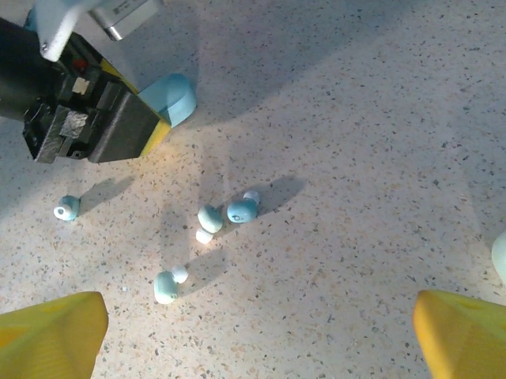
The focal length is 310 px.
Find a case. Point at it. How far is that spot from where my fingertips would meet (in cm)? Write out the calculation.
Where the fingertips would meet: at (258, 307), depth ≈ 9.3 cm
Case: at (173, 95), depth ≈ 26.4 cm
Ahead = object depth - fingertip depth = 26.4 - 9.3 = 17.1 cm
Right of the fingertips ≈ -7.0 cm
Down from the fingertips ≈ -11.8 cm
Distance = sqrt(ahead^2 + right^2 + down^2) = sqrt(17.1^2 + (-7.0)^2 + (-11.8)^2) = 21.9 cm
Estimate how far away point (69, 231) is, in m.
0.261
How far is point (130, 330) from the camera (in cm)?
21.2
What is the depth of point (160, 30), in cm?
35.6
